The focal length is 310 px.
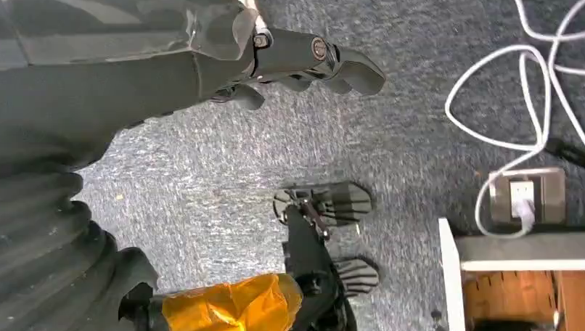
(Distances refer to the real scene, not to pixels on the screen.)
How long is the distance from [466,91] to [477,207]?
0.218 m

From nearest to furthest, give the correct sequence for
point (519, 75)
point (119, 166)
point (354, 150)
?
point (519, 75) < point (354, 150) < point (119, 166)

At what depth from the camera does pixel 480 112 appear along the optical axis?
22.37 inches

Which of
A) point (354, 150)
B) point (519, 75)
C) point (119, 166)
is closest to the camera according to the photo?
point (519, 75)

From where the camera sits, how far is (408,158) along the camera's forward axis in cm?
63.6

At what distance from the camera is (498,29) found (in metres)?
0.528

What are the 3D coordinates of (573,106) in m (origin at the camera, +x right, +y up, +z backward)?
(0.479, 0.101, -0.512)

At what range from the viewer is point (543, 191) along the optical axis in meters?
0.559

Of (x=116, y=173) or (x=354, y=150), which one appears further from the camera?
(x=116, y=173)

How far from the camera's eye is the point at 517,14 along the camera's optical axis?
514 millimetres

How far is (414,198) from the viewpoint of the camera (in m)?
0.652

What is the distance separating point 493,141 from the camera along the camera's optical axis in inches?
22.30

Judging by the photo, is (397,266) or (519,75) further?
(397,266)

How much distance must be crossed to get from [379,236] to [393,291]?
0.143 meters

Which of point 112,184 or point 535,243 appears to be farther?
point 112,184

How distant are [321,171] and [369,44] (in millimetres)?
287

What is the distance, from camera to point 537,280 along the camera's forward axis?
1.903 feet

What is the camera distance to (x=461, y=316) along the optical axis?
541mm

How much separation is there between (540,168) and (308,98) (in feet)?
1.526

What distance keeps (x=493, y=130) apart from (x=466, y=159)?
7.1 centimetres

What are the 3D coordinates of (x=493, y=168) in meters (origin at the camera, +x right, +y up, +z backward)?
(0.387, -0.005, -0.583)

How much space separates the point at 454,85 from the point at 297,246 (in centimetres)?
41.7

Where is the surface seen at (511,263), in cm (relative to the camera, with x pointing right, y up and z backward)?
(36.7, -16.5, -50.6)
